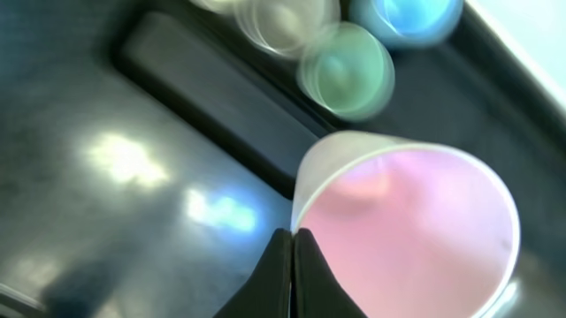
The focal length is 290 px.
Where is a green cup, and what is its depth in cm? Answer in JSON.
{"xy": [347, 71], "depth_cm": 32.4}
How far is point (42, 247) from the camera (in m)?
0.319
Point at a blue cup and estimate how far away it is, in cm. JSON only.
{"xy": [409, 23], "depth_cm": 30.0}
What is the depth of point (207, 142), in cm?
33.3
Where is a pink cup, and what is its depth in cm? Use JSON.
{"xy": [403, 206], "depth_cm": 14.7}
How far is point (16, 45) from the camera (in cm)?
28.6
